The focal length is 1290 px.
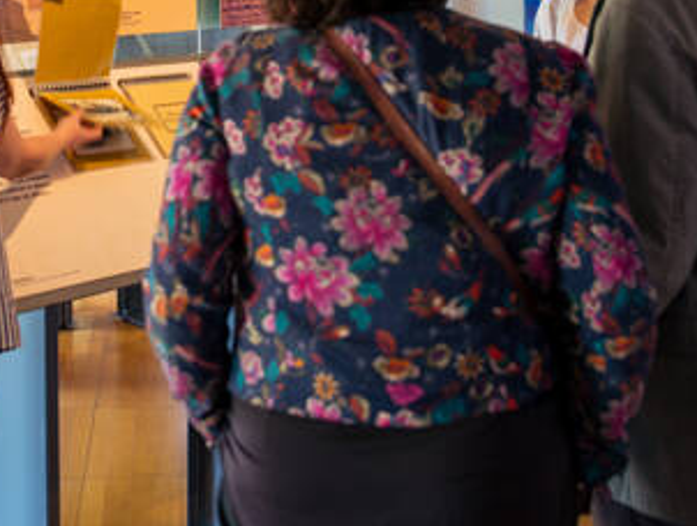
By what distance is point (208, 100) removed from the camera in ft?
4.34

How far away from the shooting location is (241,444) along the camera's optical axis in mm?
1386

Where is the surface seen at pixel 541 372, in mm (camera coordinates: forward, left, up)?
(1360, -201, -114)

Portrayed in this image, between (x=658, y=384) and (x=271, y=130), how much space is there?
697 mm

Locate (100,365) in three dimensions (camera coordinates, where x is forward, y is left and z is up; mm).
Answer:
(5123, 981, -404)

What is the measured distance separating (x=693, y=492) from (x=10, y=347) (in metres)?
1.11

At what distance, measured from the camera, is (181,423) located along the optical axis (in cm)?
444

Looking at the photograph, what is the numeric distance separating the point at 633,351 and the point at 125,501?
8.68ft

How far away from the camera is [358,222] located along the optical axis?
1276mm

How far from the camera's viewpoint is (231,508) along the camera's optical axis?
1431 millimetres

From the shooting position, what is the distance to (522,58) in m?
1.32

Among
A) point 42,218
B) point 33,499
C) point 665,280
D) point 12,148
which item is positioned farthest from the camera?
point 33,499

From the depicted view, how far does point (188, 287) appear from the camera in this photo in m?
1.37

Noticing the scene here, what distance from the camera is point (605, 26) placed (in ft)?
5.38

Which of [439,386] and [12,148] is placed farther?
[12,148]

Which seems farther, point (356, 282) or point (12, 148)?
point (12, 148)

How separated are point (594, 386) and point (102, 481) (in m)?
2.79

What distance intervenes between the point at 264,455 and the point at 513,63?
1.57ft

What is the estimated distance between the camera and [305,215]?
1.29 meters

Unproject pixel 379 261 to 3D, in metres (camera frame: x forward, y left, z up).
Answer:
(1.28, -0.03, 0.00)

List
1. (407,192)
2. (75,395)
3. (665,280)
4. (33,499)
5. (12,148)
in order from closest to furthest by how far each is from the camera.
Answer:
(407,192)
(665,280)
(12,148)
(33,499)
(75,395)

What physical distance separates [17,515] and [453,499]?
211 centimetres

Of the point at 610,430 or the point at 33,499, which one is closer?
the point at 610,430
